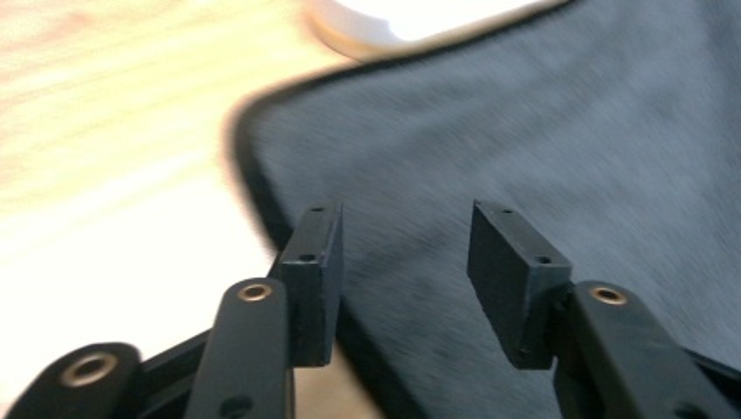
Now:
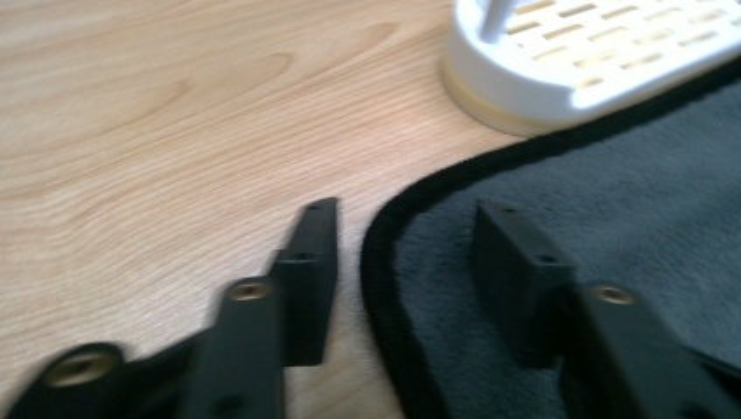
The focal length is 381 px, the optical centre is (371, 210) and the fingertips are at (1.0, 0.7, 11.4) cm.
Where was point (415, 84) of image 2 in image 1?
[286, 23]
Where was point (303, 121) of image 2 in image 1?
[189, 47]
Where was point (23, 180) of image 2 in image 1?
out of view
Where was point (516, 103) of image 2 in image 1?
[357, 33]
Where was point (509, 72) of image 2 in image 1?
[356, 12]
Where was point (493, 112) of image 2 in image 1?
[344, 41]
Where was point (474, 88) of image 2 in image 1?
[327, 22]
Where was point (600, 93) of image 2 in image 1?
[424, 31]
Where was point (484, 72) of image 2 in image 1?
[339, 13]
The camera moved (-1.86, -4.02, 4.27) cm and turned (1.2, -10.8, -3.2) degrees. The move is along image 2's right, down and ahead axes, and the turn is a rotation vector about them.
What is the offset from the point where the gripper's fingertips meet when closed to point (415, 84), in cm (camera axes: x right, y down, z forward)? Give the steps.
Same point in image 1: (286, 23)
Lens distortion: small
Without the rotation = (286, 23) rotated by (-1.2, 10.8, 3.2) degrees = (370, 34)
Shift in y = 34 - 84 = -50 px
Pixels from centre = 34 - 210 = -176 px
Depth = (focal length × move down - pixels from centre × move ahead) / shift = (381 × (-4.02) - (-176) × 4.27) / (-50) = (-1531.62 - (-751.52)) / (-50) = -780.1 / (-50) = 15.6 cm
Right of the camera = (x - centre x) × depth / focal length = (415 - 371) × 15.6 / 381 = 1.8 cm
Down from the camera = (y - centre y) × depth / focal length = (84 - 210) × 15.6 / 381 = -5.2 cm
Offset = (right, down, depth) - fingertips = (1.8, -5.2, 15.6) - (1.0, 0.7, 11.4) = (0.8, -5.9, 4.2) cm
Would the fingertips close on that exact spot? no
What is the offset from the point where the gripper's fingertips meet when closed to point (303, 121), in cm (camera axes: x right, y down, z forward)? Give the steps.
Same point in image 1: (189, 47)
Lens distortion: small
Without the rotation = (189, 47) rotated by (-1.2, 10.8, 3.2) degrees = (280, 59)
Shift in y = 59 - 121 = -62 px
Pixels from centre = 59 - 210 = -151 px
Depth = (focal length × move down - pixels from centre × move ahead) / shift = (381 × (-4.02) - (-151) × 4.27) / (-62) = (-1531.62 - (-644.77)) / (-62) = -886.85 / (-62) = 14.3 cm
Right of the camera = (x - centre x) × depth / focal length = (303 - 371) × 14.3 / 381 = -2.6 cm
Down from the camera = (y - centre y) × depth / focal length = (121 - 210) × 14.3 / 381 = -3.3 cm
Offset = (right, down, depth) - fingertips = (-2.6, -3.3, 14.3) - (1.0, 0.7, 11.4) = (-3.6, -4.0, 2.9) cm
Would the fingertips close on that exact spot? no
